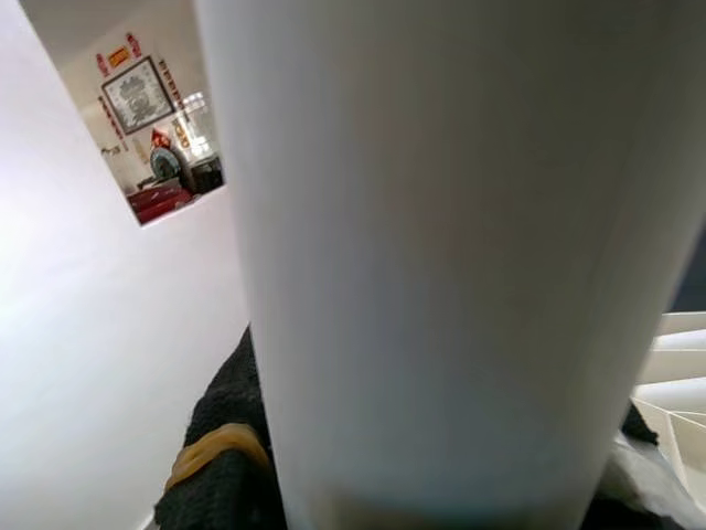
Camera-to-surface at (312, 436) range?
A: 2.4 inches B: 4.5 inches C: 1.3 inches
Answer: A
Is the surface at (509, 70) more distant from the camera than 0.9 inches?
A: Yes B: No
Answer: A
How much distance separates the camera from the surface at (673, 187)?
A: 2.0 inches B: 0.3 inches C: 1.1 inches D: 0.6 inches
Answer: A
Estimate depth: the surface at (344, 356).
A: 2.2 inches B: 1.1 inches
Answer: A
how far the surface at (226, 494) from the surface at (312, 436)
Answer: 0.6 inches
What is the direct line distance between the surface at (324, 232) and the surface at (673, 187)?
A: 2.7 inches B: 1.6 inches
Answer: B
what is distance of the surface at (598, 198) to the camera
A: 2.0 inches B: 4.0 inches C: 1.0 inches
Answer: A
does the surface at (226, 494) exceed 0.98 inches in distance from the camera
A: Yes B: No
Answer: A
